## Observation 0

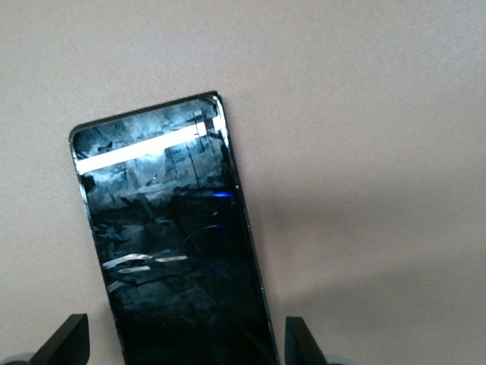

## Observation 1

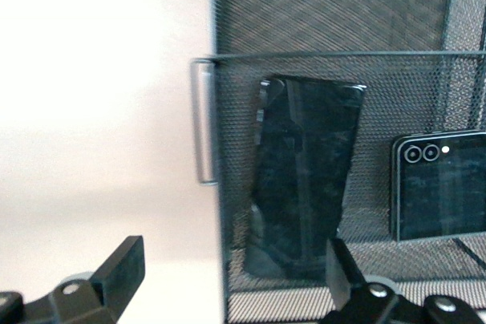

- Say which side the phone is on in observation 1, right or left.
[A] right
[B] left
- A
